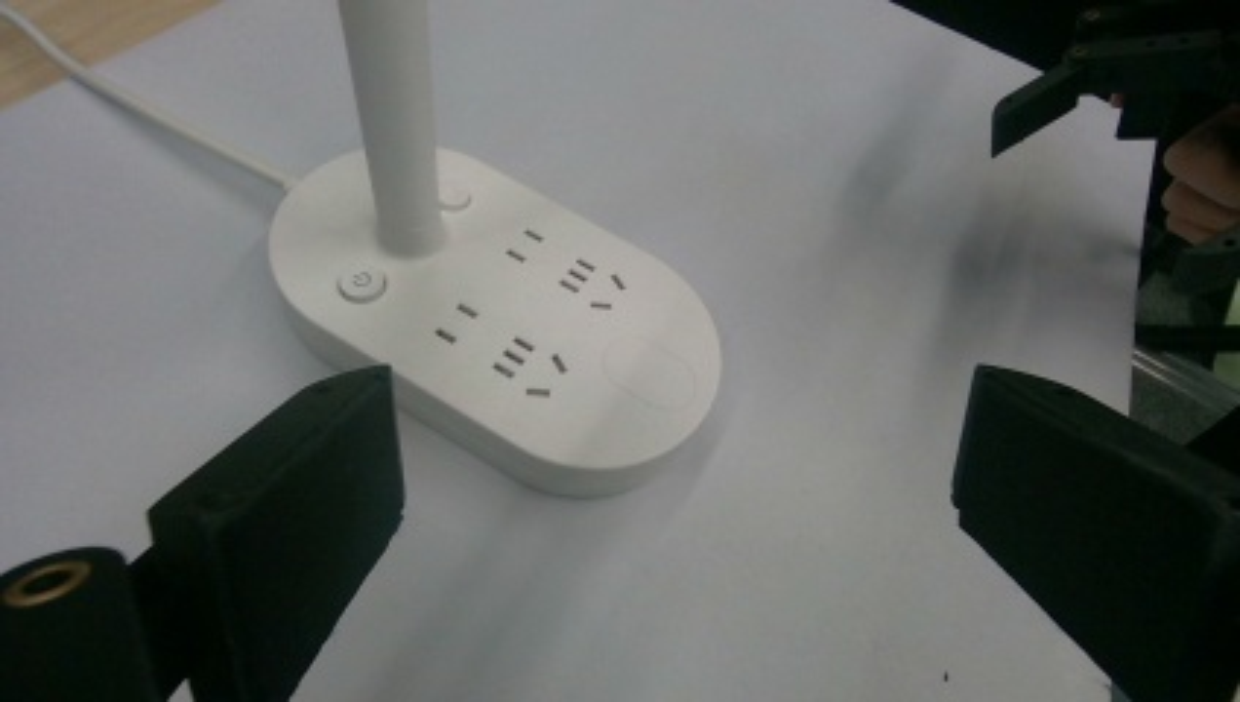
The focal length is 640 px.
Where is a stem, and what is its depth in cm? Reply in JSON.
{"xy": [396, 121], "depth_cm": 18.7}
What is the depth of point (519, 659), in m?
0.204
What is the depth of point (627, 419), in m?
0.219
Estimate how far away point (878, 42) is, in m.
0.425
